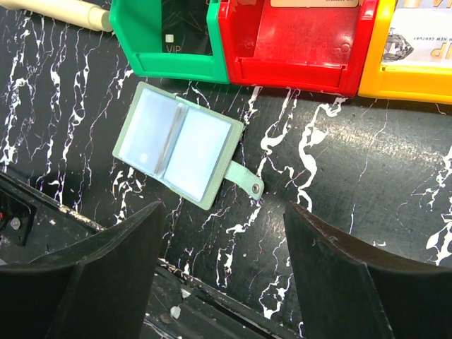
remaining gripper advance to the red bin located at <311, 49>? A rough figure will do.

About 193 mm, forward only.

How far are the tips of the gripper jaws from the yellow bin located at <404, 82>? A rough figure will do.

Something like 182 mm.

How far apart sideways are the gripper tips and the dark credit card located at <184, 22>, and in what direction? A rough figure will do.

That's 47 mm to the left.

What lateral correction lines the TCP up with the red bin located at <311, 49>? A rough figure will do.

That's 87 mm to the right.

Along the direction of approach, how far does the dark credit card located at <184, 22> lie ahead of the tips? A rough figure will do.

256 mm along the approach axis.

